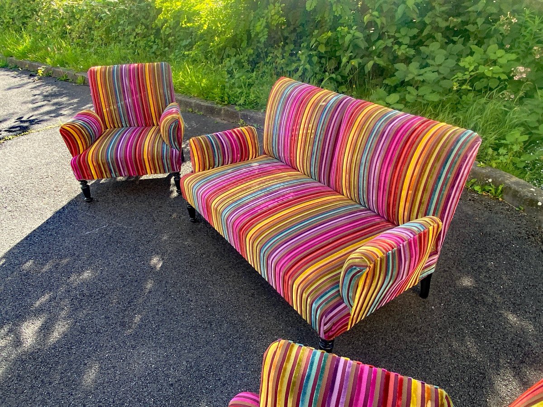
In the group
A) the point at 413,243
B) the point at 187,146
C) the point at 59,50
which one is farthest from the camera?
the point at 59,50

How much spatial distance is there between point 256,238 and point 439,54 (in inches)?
103

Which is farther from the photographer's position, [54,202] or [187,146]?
[187,146]

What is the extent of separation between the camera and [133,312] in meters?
2.10

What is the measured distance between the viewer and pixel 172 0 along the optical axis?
5168mm

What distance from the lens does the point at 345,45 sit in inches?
142

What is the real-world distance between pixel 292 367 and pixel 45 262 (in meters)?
2.29

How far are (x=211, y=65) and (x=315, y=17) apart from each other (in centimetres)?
186

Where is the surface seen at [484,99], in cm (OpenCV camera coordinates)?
(189, -93, 317)

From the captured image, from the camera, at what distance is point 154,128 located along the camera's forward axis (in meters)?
3.34

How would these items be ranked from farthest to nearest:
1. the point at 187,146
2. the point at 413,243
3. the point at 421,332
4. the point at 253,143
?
the point at 187,146 > the point at 253,143 > the point at 421,332 > the point at 413,243

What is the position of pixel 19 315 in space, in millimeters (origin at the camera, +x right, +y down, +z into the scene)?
(-1501, 670, 2127)

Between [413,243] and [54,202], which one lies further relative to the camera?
[54,202]

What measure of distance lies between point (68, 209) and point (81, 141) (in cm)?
60

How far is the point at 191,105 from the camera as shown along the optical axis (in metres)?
4.78

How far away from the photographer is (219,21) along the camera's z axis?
185 inches

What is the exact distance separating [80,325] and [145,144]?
1.52 meters

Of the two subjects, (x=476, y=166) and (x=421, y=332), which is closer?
(x=421, y=332)

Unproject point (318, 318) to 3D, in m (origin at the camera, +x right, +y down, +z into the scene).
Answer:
(0.20, 0.49, 1.52)

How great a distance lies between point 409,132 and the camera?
1.77m

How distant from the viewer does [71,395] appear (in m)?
1.69

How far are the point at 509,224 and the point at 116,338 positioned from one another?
2.63 metres

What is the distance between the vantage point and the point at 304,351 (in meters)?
0.95
